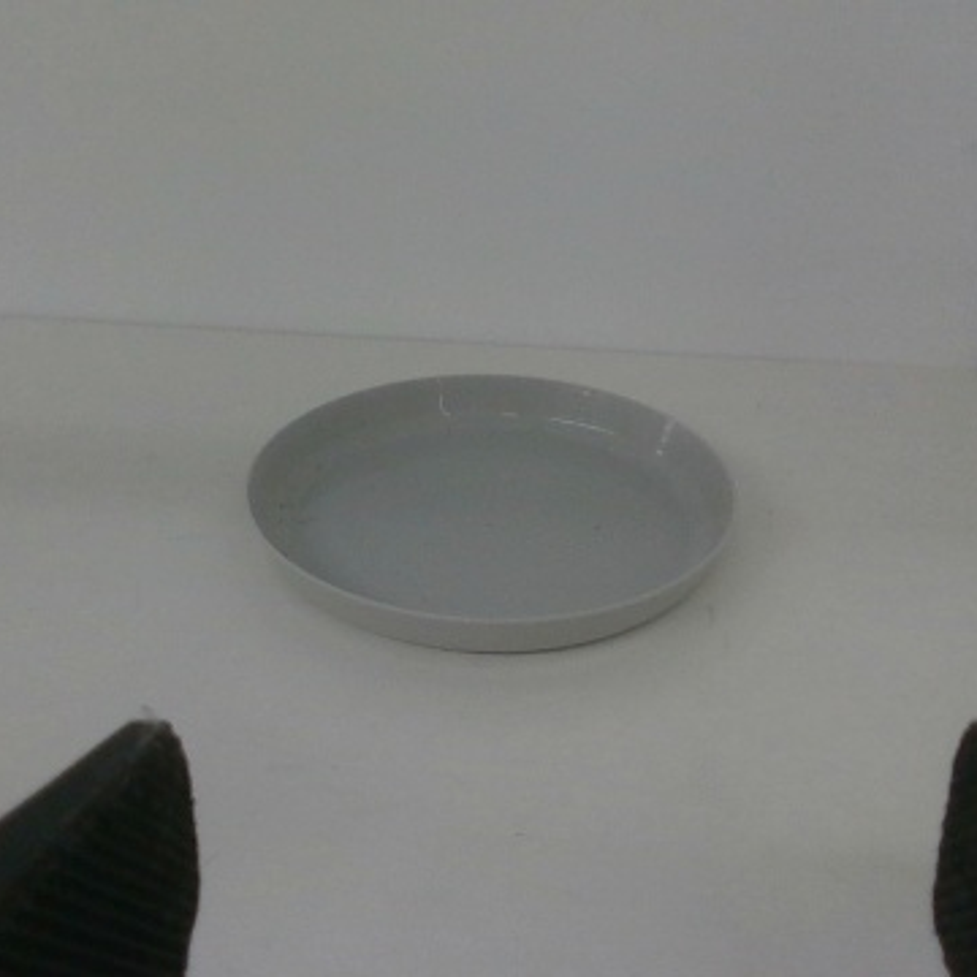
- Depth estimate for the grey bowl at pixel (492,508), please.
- 0.479 metres.
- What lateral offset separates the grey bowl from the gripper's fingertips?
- Left by 0.011 metres.
